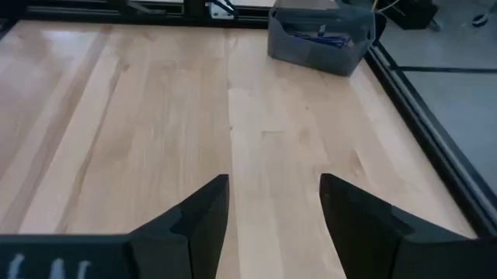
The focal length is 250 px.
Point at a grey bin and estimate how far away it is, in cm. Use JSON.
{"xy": [347, 22], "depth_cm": 46.9}
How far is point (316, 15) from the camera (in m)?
0.47
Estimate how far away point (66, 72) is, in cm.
41.7
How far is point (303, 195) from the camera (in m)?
0.32
